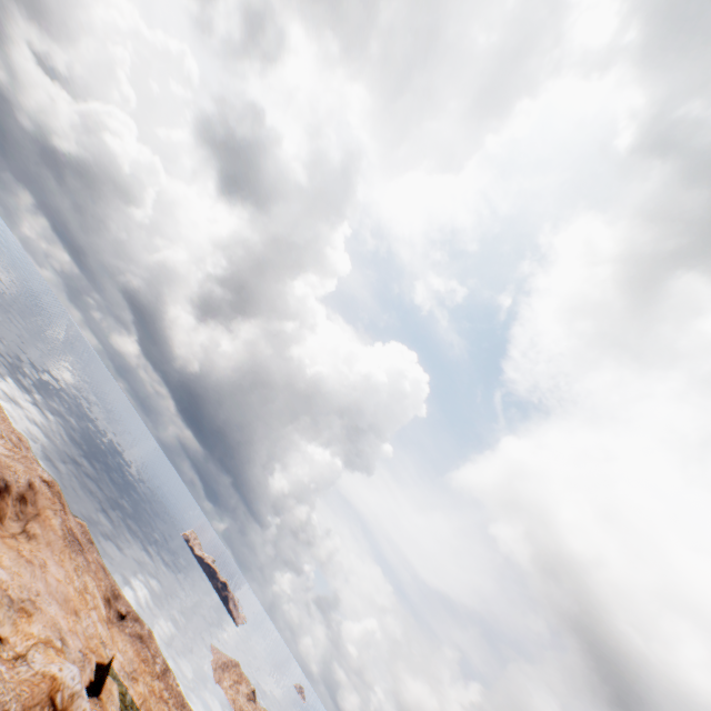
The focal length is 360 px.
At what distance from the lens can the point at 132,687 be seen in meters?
33.3

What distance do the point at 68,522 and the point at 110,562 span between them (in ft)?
160

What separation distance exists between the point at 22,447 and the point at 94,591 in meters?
15.4

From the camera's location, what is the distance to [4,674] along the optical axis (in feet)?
56.1

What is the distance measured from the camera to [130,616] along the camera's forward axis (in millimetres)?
39062

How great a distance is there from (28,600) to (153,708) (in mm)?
24171

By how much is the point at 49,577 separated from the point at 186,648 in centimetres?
7415

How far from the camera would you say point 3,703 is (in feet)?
52.3

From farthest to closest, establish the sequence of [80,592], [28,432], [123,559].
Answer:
[123,559] > [28,432] > [80,592]

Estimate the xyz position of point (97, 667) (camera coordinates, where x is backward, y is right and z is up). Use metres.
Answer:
(-26.06, -18.94, -22.85)

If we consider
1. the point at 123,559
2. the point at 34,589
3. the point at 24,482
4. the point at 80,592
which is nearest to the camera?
the point at 34,589

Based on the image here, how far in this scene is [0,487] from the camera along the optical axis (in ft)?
74.9

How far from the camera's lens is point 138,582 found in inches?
2950

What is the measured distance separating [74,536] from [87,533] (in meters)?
5.54

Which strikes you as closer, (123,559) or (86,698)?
(86,698)

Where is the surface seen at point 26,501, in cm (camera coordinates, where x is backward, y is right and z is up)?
(-2595, -2405, -1067)

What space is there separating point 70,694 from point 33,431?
71.4m

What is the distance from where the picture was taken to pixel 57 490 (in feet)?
100

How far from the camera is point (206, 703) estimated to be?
70188 mm

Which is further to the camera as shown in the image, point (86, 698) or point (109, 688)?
point (109, 688)

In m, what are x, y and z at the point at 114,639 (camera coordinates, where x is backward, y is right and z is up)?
(-34.47, -23.32, -27.52)

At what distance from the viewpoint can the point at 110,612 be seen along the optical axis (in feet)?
117

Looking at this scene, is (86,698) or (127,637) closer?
(86,698)
